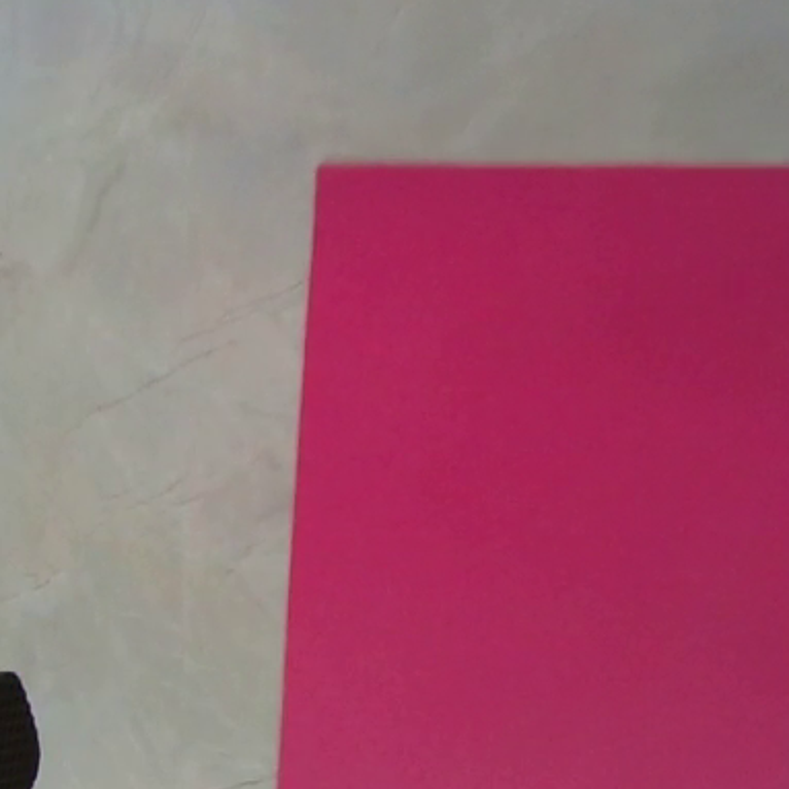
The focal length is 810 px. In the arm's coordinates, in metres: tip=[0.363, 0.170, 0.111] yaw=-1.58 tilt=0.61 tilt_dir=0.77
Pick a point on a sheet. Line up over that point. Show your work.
Sheet: at (689, 507)
Spot straight below the gripper: (616, 544)
Gap right in the image ≈ 0.016 m
Gap up in the image ≈ 0.009 m
Image right, in the arm's axes = (cos(yaw), sin(yaw)) = (cos(-1.58), sin(-1.58)) = (-0.009, -1.000)
Image up, in the arm's axes = (-sin(yaw), cos(yaw)) = (1.000, -0.009)
Move = gap right · image right + gap up · image up = 0.016 · (-0.009, -1.000) + 0.009 · (1.000, -0.009) = (0.009, -0.016) m
Target = tip + move = (0.363, 0.170) + (0.009, -0.016) = (0.372, 0.154) m
Distance to move = √(0.009² + (-0.016)²) = 0.018 m
Lined up already (within 0.02 m)? 0.018 < 0.02, so yes
